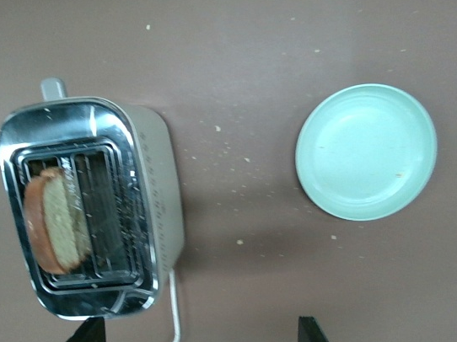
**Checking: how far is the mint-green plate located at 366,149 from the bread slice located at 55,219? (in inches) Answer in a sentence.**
The actual distance between the mint-green plate located at 366,149 and the bread slice located at 55,219 is close to 16.9in.

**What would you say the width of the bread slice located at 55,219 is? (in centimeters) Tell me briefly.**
The bread slice located at 55,219 measures 6.2cm across.

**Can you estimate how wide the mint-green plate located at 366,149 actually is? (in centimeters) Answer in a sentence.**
The width across the mint-green plate located at 366,149 works out to 20.1cm.

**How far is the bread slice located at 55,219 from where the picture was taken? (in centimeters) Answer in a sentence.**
From the viewpoint of this photo, the bread slice located at 55,219 is 31.9cm away.

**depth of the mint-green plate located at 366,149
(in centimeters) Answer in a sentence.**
From the viewpoint of this photo, the mint-green plate located at 366,149 is 49.0cm away.

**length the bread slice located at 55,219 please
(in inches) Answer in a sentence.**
The length of the bread slice located at 55,219 is about 4.2in.

